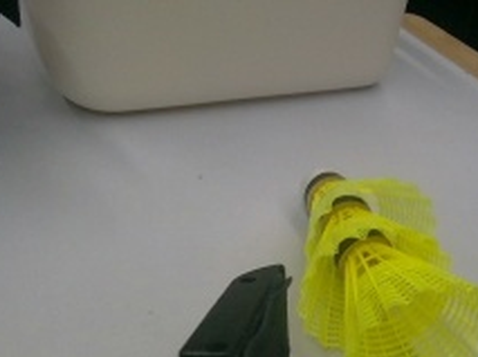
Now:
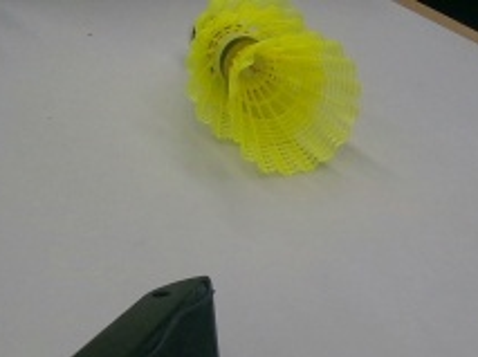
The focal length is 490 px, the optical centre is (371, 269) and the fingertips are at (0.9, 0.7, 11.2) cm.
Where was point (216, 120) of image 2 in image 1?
[324, 323]
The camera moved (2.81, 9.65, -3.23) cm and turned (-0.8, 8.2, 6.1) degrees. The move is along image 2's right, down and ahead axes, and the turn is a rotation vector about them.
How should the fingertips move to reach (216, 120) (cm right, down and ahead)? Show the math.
In image 1: (324, 323)
Lens distortion: small
Corrected for the turn = (324, 323) rotated by (0.8, -8.2, -6.1) degrees = (258, 326)
Shift in y = 326 - 120 = 206 px
Pixels from centre = 326 - 269 = 57 px
Depth = (focal length * move down - pixels from centre * move ahead) / shift = (490 * 9.65 - 57 * (-3.23)) / 206 = (4728.5 - (-184.11)) / 206 = 4912.61 / 206 = 23.8 cm
Right of the camera = (x - centre x) * depth / focal length = (216 - 371) * 23.8 / 490 = -7.5 cm
Down from the camera = (y - centre y) * depth / focal length = (120 - 269) * 23.8 / 490 = -7.2 cm
From the fingertips = (right, down, depth) - fingertips = (-7.5, -7.2, 23.8) - (0.9, 0.7, 11.2) = (-8.4, -7.9, 12.6) cm
Between the fingers? no
